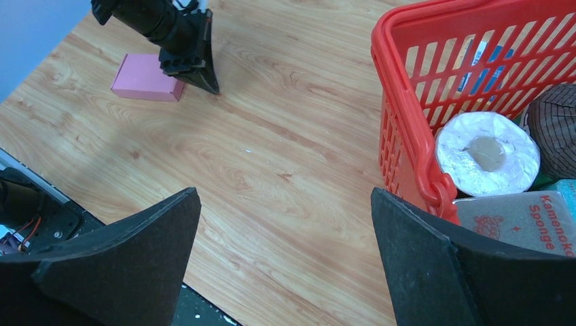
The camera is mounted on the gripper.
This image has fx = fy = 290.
**Given the point at x=94, y=14 and the point at x=373, y=312, return the one closer to the camera.**
point at x=94, y=14

**Say the depth of the point at x=85, y=276. [metres] Leave out the unit.**
0.067

**From where this photo was taken, how far away is the point at x=503, y=214? [metres] Leave out the unit.**
0.264

**How far does the point at x=46, y=105 lie from the point of view of this shot? [metres] Leave out the unit.**
0.566

**Next, the distance between the point at x=46, y=105 and the point at x=237, y=45. [metres] Leave out the unit.**
0.394

**I want to know how far the point at x=237, y=45 is from the camera. [metres] Leave out the unit.**
0.551

**What is the direct line distance between the point at x=373, y=312 and the point at x=94, y=14? [metres] Leave out the unit.**
0.472

**Compute the depth of the point at x=267, y=187 in camera coordinates. [metres] Leave out the unit.**
0.441

